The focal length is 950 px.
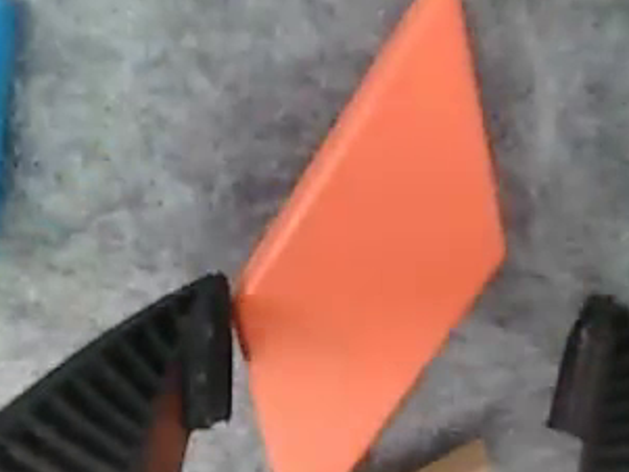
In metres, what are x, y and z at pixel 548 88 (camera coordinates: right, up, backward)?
(0.028, 0.018, -0.115)

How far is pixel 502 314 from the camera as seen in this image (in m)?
0.12

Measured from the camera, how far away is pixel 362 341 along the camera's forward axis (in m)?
0.11

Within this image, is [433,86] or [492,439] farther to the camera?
[492,439]

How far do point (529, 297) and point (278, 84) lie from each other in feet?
0.14

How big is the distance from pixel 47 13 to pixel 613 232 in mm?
76

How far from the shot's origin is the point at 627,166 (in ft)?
0.39

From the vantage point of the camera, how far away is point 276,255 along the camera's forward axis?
0.356 ft

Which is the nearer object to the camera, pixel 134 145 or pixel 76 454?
pixel 76 454

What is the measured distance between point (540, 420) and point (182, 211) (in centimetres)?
5.5

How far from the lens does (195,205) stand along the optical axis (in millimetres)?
122

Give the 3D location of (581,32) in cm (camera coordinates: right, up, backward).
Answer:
(3.2, 2.4, -11.3)

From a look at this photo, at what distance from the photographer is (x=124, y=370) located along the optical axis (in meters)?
0.11

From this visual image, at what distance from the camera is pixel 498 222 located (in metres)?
0.11

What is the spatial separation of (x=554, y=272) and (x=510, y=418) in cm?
2.1

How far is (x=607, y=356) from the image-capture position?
109 millimetres

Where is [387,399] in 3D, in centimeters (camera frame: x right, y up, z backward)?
(0.9, -2.0, -11.7)

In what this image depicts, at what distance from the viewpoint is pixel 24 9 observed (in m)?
0.11

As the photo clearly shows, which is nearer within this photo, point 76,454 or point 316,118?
point 76,454

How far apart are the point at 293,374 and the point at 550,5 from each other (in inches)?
2.10

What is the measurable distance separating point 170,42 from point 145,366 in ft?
0.13
